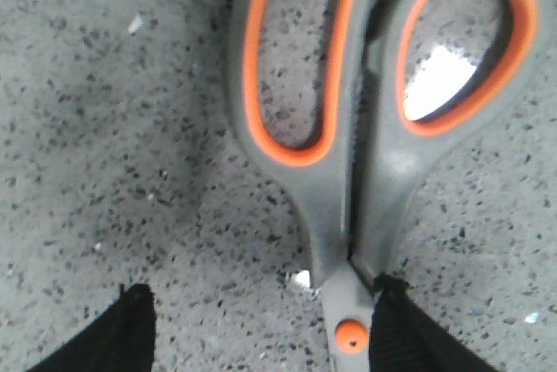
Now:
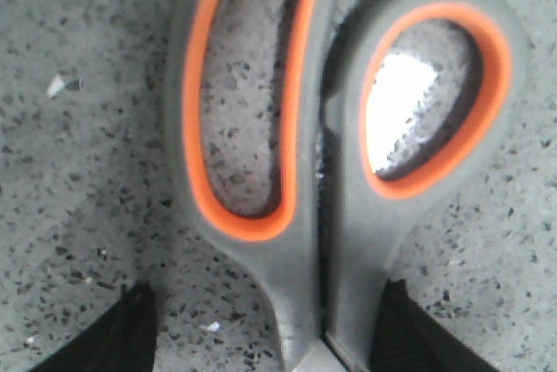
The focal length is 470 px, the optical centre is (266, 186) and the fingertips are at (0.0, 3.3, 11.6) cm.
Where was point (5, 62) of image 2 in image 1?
[95, 1]
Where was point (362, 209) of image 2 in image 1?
[393, 144]
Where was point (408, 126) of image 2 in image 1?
[440, 74]
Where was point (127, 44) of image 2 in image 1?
out of view
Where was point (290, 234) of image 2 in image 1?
[327, 163]
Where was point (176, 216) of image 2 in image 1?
[228, 145]
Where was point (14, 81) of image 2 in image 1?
[102, 18]
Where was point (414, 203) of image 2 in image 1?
[439, 142]
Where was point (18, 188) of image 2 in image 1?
[98, 112]
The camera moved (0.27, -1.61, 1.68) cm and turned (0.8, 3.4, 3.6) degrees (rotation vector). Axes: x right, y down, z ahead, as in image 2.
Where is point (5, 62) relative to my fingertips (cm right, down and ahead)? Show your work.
In image 1: (95, 1)
Lens distortion: small
Corrected for the turn = (95, 1) rotated by (-0.8, -3.4, -3.6) degrees = (52, 16)
Parallax in x = 52 - 5 = 47 px
Pixels from centre = 52 - 266 = -214 px
Depth = (focal length · move right - pixels from centre · move ahead) / parallax = (470 · 0.27 - (-214) · 1.68) / 47 = (126.9 - (-359.52)) / 47 = 486.42 / 47 = 10.3 cm
Right of the camera = (x - centre x) · depth / focal length = (5 - 266) · 10.3 / 470 = -5.7 cm
Down from the camera = (y - centre y) · depth / focal length = (62 - 186) · 10.3 / 470 = -2.7 cm
From the fingertips = (right, down, depth) - fingertips = (-5.7, -2.7, 10.3) - (0.0, 3.3, 11.6) = (-5.7, -6.0, -1.3) cm
Would the fingertips close on that exact spot? no
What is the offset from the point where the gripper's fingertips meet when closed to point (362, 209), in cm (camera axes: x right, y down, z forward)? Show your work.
In image 1: (393, 144)
Lens distortion: small
Corrected for the turn = (393, 144) rotated by (-0.8, -3.4, -3.6) degrees = (361, 144)
Parallax in y = 144 - 209 = -65 px
Pixels from centre = 144 - 186 = -42 px
Depth = (focal length · move down - pixels from centre · move ahead) / parallax = (470 · (-1.61) - (-42) · 1.68) / (-65) = (-756.7 - (-70.56)) / (-65) = -686.14 / (-65) = 10.6 cm
Right of the camera = (x - centre x) · depth / focal length = (362 - 266) · 10.6 / 470 = 2.2 cm
Down from the camera = (y - centre y) · depth / focal length = (209 - 186) · 10.6 / 470 = 0.5 cm
From the fingertips = (right, down, depth) - fingertips = (2.2, 0.5, 10.6) - (0.0, 3.3, 11.6) = (2.2, -2.8, -1.0) cm
Would the fingertips close on that exact spot? no
